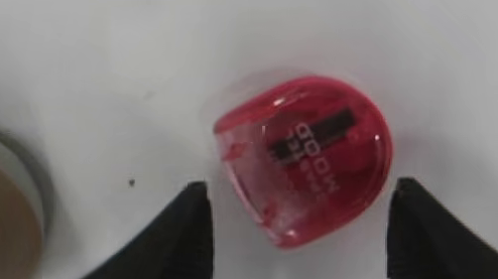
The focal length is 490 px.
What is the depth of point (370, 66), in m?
0.132
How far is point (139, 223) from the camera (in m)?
0.137
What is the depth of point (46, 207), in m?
0.137
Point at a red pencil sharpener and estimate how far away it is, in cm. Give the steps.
Pixel: (305, 155)
Edge pixels: (237, 192), (384, 118)
Apparent span = sqrt((384 - 237)^2 + (192 - 118)^2) = 165 px
Real span ≈ 4.1 cm
Distance = focal length * real span / apparent span = 490 * 4.1 / 165 = 12.2 cm
